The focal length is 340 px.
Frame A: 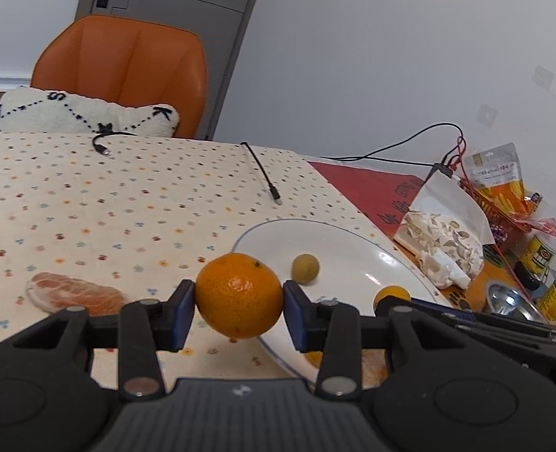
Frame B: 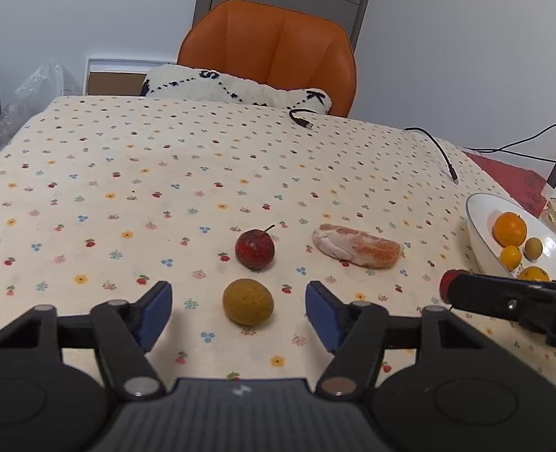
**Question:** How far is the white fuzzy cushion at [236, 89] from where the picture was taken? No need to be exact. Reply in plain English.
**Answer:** From the viewpoint of this photo, the white fuzzy cushion at [236, 89] is 77 cm away.

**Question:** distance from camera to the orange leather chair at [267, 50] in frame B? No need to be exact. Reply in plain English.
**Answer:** The depth of the orange leather chair at [267, 50] in frame B is 84 cm.

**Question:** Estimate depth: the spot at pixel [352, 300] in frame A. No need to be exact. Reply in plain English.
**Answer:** The distance between the lens and the spot at pixel [352, 300] in frame A is 31 cm.

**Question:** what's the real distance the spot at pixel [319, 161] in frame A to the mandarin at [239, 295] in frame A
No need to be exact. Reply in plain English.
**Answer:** The distance of the spot at pixel [319, 161] in frame A from the mandarin at [239, 295] in frame A is about 58 cm.

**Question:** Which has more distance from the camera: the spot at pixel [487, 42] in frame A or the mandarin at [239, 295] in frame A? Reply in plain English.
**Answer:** Of the pair the mandarin at [239, 295] in frame A and the spot at pixel [487, 42] in frame A, the one farther out is the spot at pixel [487, 42] in frame A.

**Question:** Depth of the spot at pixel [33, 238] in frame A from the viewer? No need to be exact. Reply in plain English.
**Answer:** The spot at pixel [33, 238] in frame A appears at a camera distance of 23 cm.

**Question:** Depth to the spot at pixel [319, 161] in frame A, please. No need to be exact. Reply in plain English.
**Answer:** The camera's distance to the spot at pixel [319, 161] in frame A comes out to 68 cm.

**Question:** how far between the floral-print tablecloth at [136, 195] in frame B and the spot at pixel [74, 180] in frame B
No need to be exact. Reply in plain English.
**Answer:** The distance of the floral-print tablecloth at [136, 195] in frame B from the spot at pixel [74, 180] in frame B is about 6 cm.

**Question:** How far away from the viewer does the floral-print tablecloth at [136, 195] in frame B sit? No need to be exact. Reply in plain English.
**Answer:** The floral-print tablecloth at [136, 195] in frame B is at a depth of 24 cm.

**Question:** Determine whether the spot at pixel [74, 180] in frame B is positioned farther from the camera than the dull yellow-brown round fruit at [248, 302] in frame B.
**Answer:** yep

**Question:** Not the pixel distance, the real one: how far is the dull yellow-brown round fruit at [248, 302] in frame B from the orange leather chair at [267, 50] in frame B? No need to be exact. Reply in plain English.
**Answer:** The distance separating the dull yellow-brown round fruit at [248, 302] in frame B and the orange leather chair at [267, 50] in frame B is roughly 84 cm.

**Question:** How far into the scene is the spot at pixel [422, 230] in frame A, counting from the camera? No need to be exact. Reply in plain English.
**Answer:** The spot at pixel [422, 230] in frame A appears at a camera distance of 45 cm.

